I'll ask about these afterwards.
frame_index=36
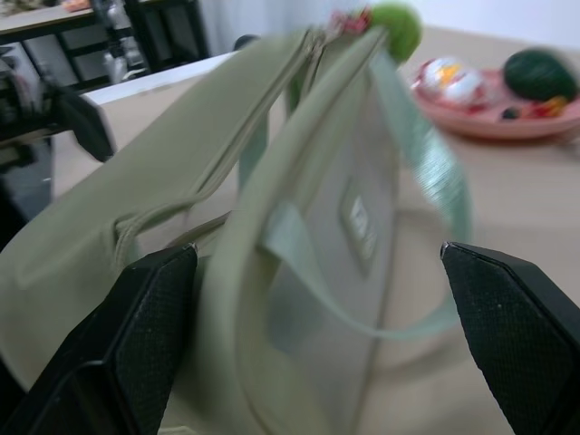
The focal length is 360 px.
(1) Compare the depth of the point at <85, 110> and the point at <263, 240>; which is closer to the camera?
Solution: the point at <263, 240>
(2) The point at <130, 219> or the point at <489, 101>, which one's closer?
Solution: the point at <130, 219>
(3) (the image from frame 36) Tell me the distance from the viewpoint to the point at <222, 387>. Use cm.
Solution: 7.6 cm
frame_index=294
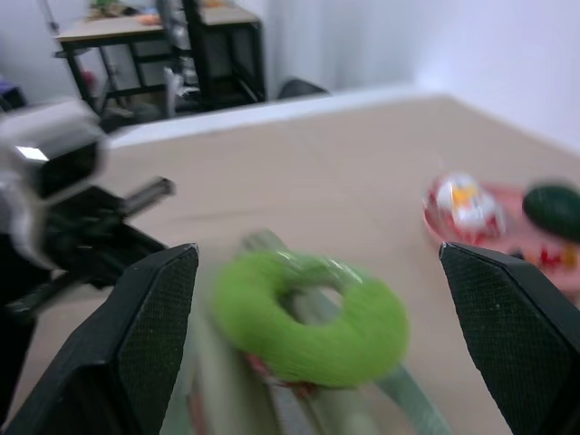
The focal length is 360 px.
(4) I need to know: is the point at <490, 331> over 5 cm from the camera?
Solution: yes
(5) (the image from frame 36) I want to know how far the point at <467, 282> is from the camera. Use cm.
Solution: 9.0 cm
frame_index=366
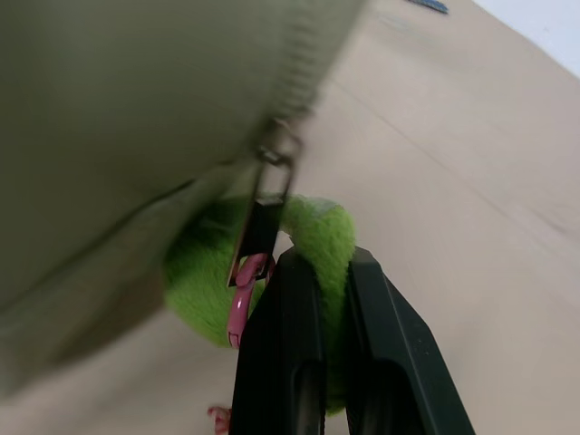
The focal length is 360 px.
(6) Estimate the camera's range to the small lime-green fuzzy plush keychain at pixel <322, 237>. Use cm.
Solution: 7.5 cm
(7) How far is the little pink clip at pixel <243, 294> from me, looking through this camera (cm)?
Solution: 9.4 cm
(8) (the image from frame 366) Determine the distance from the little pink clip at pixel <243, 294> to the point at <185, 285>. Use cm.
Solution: 1.8 cm
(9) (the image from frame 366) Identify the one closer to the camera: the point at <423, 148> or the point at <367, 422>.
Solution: the point at <367, 422>
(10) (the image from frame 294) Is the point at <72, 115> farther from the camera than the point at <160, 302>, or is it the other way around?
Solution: the point at <72, 115>
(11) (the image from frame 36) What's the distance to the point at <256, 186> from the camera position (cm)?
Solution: 10.2 cm
